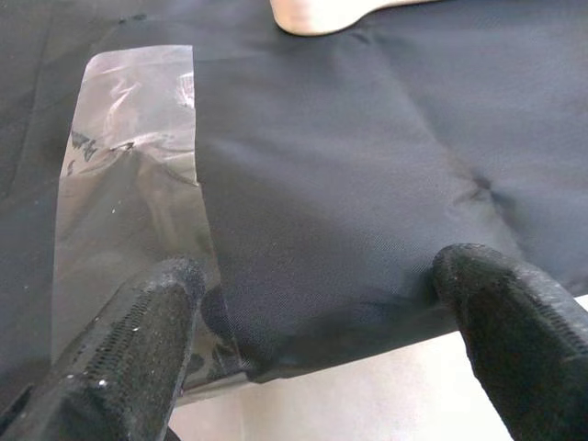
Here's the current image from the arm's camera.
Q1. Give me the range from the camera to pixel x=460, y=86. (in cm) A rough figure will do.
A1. 15 cm

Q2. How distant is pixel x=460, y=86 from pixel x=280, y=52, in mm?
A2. 85 mm

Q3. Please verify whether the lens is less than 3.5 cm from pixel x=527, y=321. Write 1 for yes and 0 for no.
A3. 0

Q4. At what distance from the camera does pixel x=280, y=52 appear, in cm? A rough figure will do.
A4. 18 cm

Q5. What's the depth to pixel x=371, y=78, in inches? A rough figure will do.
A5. 6 in

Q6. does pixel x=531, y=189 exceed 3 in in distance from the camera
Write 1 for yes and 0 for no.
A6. 1

